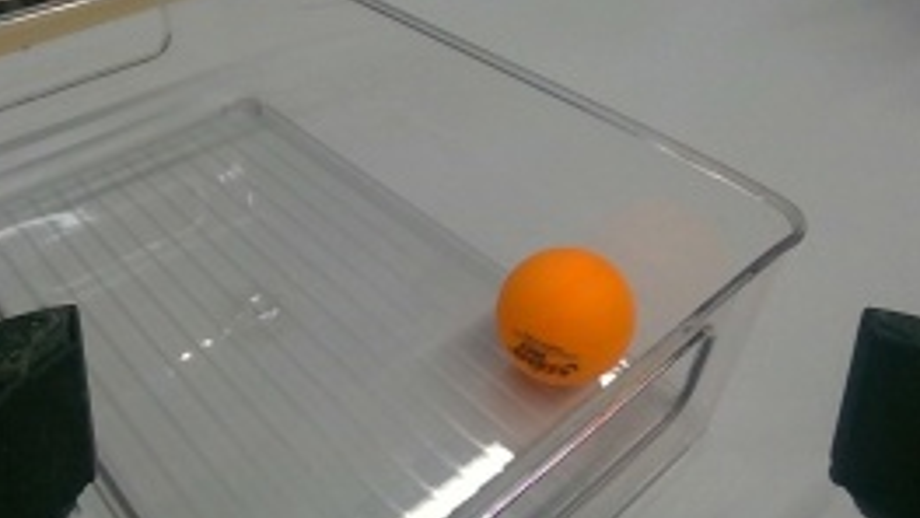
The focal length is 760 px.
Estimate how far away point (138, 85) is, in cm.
38.2
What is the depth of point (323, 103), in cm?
36.7
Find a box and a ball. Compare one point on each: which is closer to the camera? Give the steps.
Box: pixel (320, 299), depth ~ 26.8 cm
Ball: pixel (564, 320), depth ~ 21.0 cm
Compare the depths: 21.0 < 26.8
Answer: ball
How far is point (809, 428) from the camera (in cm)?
23.2
